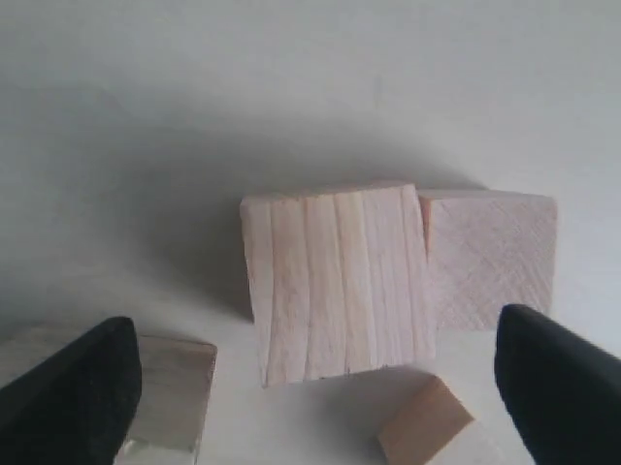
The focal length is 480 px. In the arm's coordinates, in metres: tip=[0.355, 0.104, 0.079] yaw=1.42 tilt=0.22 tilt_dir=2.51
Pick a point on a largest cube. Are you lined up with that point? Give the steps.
Largest cube: at (335, 257)
Where the gripper would land: (300, 298)
Error right in the image ≈ 0.011 m
Error up in the image ≈ 0.014 m
Image right, in the arm's axes = (cos(yaw), sin(yaw)) = (cos(1.42), sin(1.42)) = (0.150, 0.989)
Image up, in the arm's axes = (-sin(yaw), cos(yaw)) = (-0.989, 0.150)
Move = error right × image right + error up × image up = 0.011 × (0.150, 0.989) + 0.014 × (-0.989, 0.150) = (-0.012, 0.013) m
Goal = tip + move = (0.355, 0.104) + (-0.012, 0.013) = (0.343, 0.117) m
Length of the move = √((-0.012)² + 0.013²) = 0.018 m
Lined up (within 0.02 m)? 0.018 < 0.02, so yes
